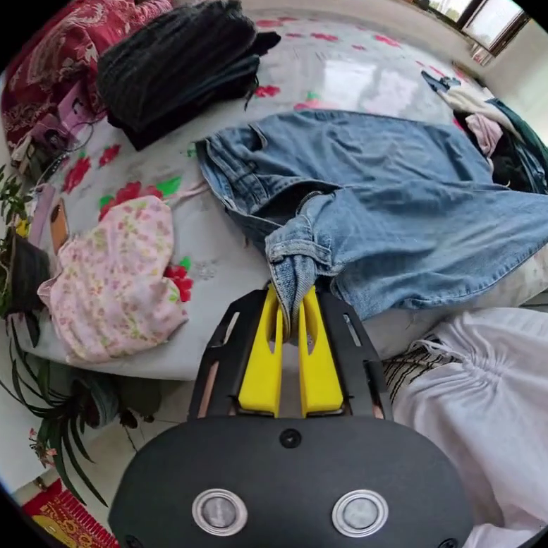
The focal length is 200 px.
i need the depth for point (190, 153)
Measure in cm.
46.4 centimeters.
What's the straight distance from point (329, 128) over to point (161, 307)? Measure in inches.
Around 22.6 inches.
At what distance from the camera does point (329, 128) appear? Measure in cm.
It's about 43.3 centimeters away.
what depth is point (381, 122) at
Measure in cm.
The depth is 45.7 centimeters.
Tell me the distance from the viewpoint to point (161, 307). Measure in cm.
That's 34.7 centimeters.
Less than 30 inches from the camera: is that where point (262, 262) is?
yes
